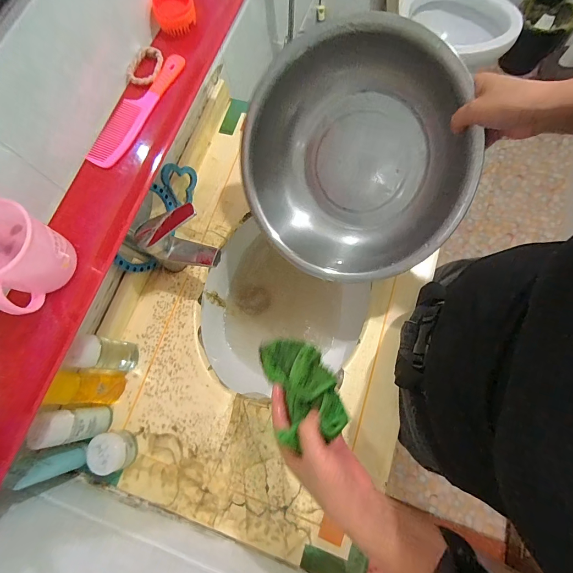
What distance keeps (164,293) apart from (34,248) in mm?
300

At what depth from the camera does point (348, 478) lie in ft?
1.038

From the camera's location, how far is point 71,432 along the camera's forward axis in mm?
481

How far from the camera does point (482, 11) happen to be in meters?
1.264

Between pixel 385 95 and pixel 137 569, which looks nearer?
pixel 137 569

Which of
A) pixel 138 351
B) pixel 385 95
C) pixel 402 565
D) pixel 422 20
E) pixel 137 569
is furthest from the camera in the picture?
pixel 422 20

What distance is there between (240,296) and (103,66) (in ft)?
1.548

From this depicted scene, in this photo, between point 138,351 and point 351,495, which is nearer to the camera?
point 351,495

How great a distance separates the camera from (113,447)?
51.6cm

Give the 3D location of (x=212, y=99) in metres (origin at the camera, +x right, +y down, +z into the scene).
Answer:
(-0.155, -0.392, 0.693)

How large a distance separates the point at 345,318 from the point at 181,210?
38.2 cm

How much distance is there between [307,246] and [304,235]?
2.0 centimetres

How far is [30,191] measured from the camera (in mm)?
388

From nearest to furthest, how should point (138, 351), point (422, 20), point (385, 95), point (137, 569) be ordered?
point (137, 569) < point (385, 95) < point (138, 351) < point (422, 20)

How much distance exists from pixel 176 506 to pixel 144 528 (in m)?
0.061

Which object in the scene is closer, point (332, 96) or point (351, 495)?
point (351, 495)

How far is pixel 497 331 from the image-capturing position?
303mm

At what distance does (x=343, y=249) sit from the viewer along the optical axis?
56.8cm

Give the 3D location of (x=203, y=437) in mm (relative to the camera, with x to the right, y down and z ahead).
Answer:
(-138, 253, 550)

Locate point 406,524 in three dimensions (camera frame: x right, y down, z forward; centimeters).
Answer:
(11.1, 22.0, 30.4)

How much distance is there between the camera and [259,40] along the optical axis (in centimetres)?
83.4

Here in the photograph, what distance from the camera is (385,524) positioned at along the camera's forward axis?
0.299 m

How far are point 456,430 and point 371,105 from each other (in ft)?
1.532
